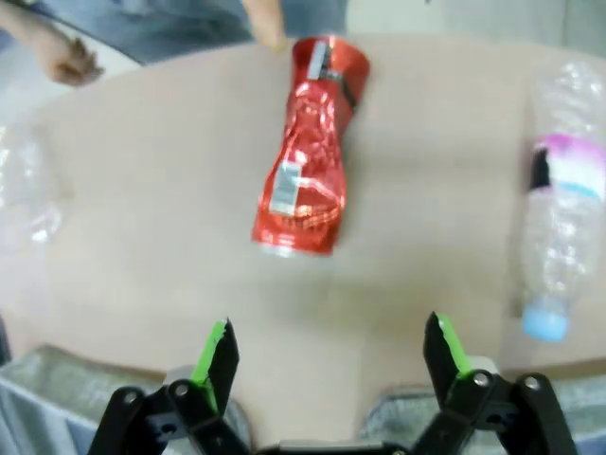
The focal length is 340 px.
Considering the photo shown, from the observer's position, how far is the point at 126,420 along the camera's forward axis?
78 mm

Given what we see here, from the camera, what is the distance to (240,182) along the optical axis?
0.782 feet

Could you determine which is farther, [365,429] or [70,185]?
[70,185]

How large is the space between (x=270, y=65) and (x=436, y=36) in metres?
0.121

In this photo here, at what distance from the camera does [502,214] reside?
20.1cm

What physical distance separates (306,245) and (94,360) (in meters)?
0.256

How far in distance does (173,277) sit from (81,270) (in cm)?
10.9

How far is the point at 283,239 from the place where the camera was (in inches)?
7.24

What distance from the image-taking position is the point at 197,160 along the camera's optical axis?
0.245 m

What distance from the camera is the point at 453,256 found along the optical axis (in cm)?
21.0

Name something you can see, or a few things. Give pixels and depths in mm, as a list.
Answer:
- pale blue cap [545,322]: 166 mm
- red crushed metal can [309,152]: 180 mm

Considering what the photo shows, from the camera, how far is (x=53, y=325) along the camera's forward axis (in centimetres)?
29.6

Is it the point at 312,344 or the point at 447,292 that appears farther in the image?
the point at 312,344

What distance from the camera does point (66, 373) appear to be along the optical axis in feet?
0.823

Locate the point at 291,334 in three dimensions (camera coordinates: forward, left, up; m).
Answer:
(0.237, 0.007, -0.068)

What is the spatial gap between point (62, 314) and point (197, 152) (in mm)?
224

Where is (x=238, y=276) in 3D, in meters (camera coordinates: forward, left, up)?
(0.243, 0.045, -0.028)

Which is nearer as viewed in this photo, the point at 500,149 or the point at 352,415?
the point at 500,149
